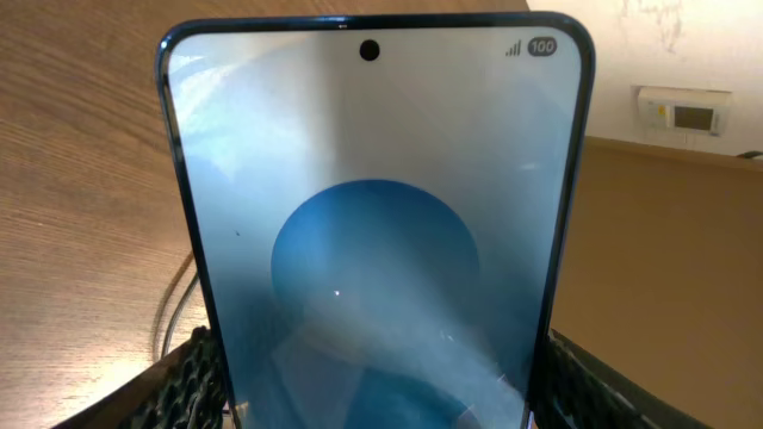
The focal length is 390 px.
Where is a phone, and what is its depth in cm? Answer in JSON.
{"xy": [374, 131], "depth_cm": 7.4}
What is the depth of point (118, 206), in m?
0.274
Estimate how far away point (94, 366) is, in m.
0.294
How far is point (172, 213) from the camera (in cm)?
30.2
